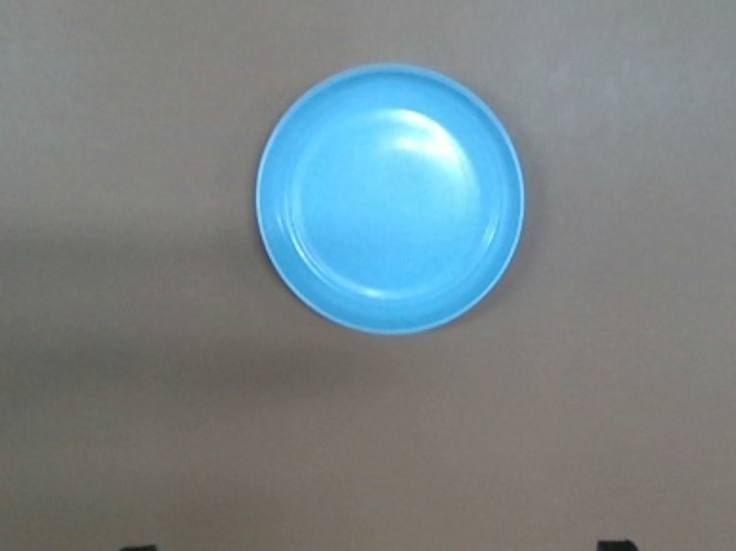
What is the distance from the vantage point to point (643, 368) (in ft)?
1.89

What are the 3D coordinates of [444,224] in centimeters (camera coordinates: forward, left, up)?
(56.4, -5.9, 3.9)

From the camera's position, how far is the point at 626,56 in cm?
53.6

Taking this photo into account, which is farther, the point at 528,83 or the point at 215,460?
the point at 215,460

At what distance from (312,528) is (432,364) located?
176 millimetres

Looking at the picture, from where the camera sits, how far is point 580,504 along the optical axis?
601 mm

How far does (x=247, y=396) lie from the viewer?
1.995ft

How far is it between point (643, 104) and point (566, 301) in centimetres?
16.0

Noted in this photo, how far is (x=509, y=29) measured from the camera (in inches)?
21.29

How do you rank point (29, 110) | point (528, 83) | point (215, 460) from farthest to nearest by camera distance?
1. point (215, 460)
2. point (29, 110)
3. point (528, 83)

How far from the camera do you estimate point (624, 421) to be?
0.58 m

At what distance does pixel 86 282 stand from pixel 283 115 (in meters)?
0.20

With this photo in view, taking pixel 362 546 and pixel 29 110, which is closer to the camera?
pixel 29 110

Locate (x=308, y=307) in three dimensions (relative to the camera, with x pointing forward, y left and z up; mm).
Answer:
(591, 46, -25)

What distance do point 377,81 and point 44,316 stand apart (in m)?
0.32

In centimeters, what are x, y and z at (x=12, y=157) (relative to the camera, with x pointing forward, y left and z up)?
(59.1, 27.2, 9.0)

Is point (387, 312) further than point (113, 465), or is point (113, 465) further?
point (113, 465)

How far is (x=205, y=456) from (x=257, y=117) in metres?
0.28

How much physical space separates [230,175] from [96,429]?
24.0 cm

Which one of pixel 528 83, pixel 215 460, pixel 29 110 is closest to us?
pixel 528 83

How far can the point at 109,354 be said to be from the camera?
612mm

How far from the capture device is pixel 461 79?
55.0 centimetres

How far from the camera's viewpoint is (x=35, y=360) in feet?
2.03
